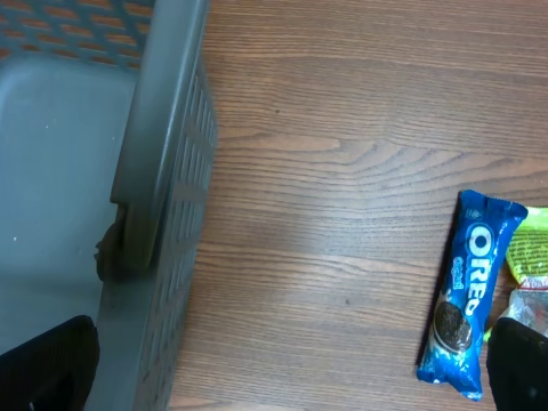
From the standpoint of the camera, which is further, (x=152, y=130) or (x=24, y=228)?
(x=24, y=228)

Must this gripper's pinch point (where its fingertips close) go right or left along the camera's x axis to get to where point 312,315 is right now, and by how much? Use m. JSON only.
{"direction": "right", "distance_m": 0.038}

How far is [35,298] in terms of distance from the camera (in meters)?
0.39

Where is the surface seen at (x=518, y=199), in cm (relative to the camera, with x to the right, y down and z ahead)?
(26.4, -0.7, 38.7)

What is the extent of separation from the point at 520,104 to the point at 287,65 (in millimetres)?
256

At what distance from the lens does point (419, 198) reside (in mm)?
388

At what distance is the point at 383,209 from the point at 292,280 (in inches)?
4.75

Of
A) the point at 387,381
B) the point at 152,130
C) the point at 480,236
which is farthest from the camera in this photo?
the point at 387,381

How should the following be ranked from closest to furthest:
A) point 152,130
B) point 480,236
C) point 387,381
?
point 152,130, point 480,236, point 387,381

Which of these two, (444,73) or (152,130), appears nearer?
(152,130)

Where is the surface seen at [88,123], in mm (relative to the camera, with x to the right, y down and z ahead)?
(-192, -85, 391)

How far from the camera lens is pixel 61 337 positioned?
8.3 cm

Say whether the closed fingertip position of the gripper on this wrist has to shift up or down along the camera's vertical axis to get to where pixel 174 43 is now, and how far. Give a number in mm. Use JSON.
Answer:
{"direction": "up", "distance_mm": 90}

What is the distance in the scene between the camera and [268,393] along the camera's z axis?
38.4 centimetres

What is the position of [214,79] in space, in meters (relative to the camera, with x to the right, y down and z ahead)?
(-0.063, -0.133, 0.393)

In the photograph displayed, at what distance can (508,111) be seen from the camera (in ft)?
1.28

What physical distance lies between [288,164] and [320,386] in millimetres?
234

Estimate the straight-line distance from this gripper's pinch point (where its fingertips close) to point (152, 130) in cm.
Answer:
8.1

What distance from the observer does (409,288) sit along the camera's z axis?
386mm

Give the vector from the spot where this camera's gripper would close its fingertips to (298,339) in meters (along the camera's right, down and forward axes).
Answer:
(0.023, 0.106, 0.290)

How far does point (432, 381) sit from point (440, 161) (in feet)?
0.75

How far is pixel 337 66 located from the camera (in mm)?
393

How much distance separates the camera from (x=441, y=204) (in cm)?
38.8

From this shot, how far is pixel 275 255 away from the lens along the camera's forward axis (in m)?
0.39

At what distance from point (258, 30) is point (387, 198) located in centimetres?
22.5

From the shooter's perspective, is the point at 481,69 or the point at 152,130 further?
the point at 481,69

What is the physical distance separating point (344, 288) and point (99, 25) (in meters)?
0.33
